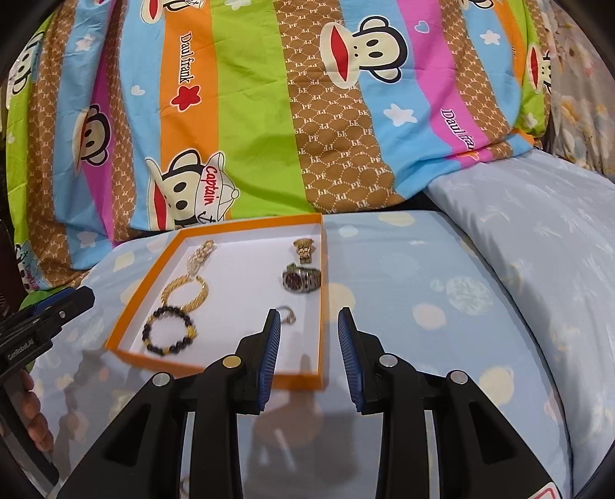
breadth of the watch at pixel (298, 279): 2.6 cm.
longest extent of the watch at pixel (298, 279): 3.8 cm.
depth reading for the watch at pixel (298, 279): 22.9 cm.
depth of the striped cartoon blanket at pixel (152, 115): 36.0 cm.
